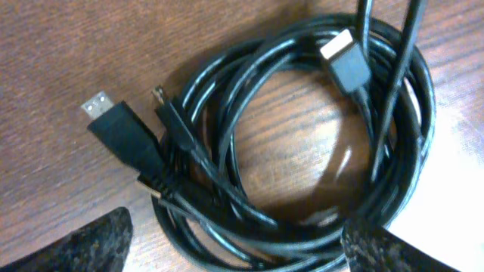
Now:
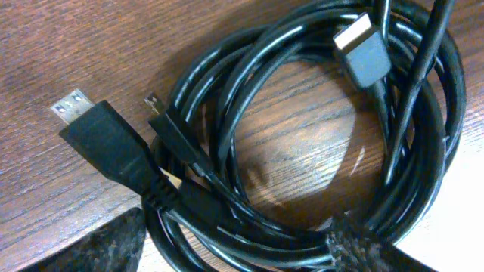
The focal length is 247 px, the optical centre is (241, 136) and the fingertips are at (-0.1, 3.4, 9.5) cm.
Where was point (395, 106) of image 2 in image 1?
[377, 109]
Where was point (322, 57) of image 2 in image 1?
[313, 66]
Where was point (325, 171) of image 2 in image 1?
[322, 167]
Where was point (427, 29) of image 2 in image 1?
[400, 44]
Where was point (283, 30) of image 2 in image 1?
[277, 43]
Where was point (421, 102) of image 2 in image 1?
[399, 106]
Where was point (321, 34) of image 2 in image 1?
[310, 46]
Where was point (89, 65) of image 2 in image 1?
[115, 76]
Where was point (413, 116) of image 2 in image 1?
[394, 119]
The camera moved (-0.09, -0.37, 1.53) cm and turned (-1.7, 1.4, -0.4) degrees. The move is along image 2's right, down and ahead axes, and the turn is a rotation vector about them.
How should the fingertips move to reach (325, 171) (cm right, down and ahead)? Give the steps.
Match in image 1: (322, 167)
Lens distortion: small
With the camera's turn undone = (322, 167) rotated by (1.7, -1.4, 0.4) degrees = (315, 160)
Shift in y = 160 - 171 = -11 px
Pixels from centre = 160 - 136 = 24 px
Depth = (focal length * move down - pixels from centre * move ahead) / shift = (247 * (-0.37) - 24 * 1.53) / (-11) = (-91.39 - 36.72) / (-11) = -128.11 / (-11) = 11.6 cm
Right of the camera = (x - centre x) * depth / focal length = (325 - 241) * 11.6 / 247 = 3.9 cm
Down from the camera = (y - centre y) * depth / focal length = (171 - 136) * 11.6 / 247 = 1.6 cm
Offset = (right, down, depth) - fingertips = (3.9, 1.6, 11.6) - (-0.1, 3.4, 9.5) = (4.0, -1.8, 2.1) cm
If I closed now, would that point be between the fingertips? no
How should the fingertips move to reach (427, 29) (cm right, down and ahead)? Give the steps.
Match in image 1: (400, 44)
Lens distortion: small
With the camera's turn undone = (400, 44) rotated by (1.7, -1.4, 0.4) degrees = (394, 38)
Shift in x = 394 - 427 = -33 px
Pixels from centre = 394 - 241 = 153 px
Depth = (focal length * move right - pixels from centre * move ahead) / shift = (247 * (-0.09) - 153 * 1.53) / (-33) = (-22.23 - 234.09) / (-33) = -256.32 / (-33) = 7.8 cm
Right of the camera = (x - centre x) * depth / focal length = (427 - 241) * 7.8 / 247 = 5.9 cm
Down from the camera = (y - centre y) * depth / focal length = (29 - 136) * 7.8 / 247 = -3.4 cm
Offset = (right, down, depth) - fingertips = (5.9, -3.4, 7.8) - (-0.1, 3.4, 9.5) = (6.0, -6.8, -1.7) cm
If I closed now, would that point be between the fingertips? no
